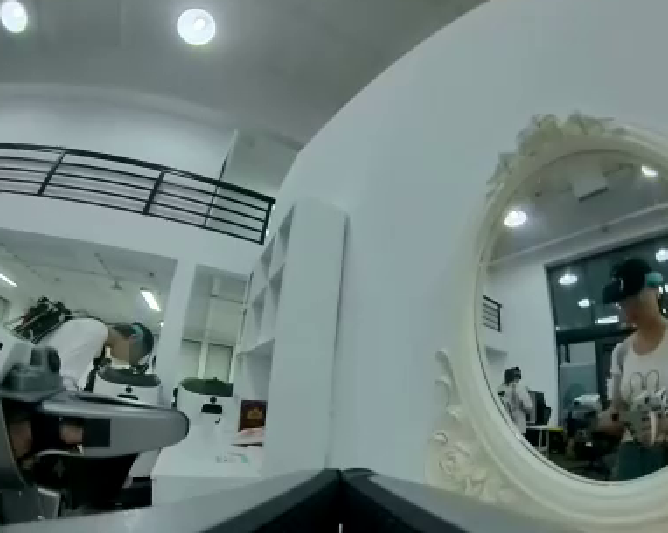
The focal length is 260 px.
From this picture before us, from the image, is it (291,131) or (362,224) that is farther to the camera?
(291,131)

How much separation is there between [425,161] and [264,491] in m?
1.000

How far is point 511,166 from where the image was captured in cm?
50.7

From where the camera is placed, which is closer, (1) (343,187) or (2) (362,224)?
(2) (362,224)

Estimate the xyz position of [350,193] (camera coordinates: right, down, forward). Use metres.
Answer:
(0.084, -0.381, 1.394)

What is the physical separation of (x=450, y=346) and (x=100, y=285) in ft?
15.332

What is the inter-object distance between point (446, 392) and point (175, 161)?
4.231 m

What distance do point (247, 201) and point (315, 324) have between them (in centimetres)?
315.7

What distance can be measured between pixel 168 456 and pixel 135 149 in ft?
13.190

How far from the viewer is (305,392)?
870 mm

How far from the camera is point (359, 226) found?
117.2 cm

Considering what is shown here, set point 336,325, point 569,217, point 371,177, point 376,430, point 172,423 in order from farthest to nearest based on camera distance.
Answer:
1. point 371,177
2. point 336,325
3. point 376,430
4. point 569,217
5. point 172,423

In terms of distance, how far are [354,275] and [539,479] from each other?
90.0 centimetres

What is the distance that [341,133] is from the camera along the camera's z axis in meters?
1.977

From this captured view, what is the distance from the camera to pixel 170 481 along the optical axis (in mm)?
543

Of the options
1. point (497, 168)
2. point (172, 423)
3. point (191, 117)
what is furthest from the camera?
point (191, 117)

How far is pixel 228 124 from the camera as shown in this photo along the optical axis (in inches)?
161.30

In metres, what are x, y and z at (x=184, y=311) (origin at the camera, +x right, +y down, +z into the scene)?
(-1.593, 0.420, 2.584)

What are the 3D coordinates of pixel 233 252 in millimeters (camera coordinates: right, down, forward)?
(-1213, -199, 3167)

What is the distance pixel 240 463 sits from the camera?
29.91 inches

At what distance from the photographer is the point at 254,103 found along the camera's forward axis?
405.5cm

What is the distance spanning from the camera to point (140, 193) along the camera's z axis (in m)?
2.973

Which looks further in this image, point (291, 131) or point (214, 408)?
point (291, 131)
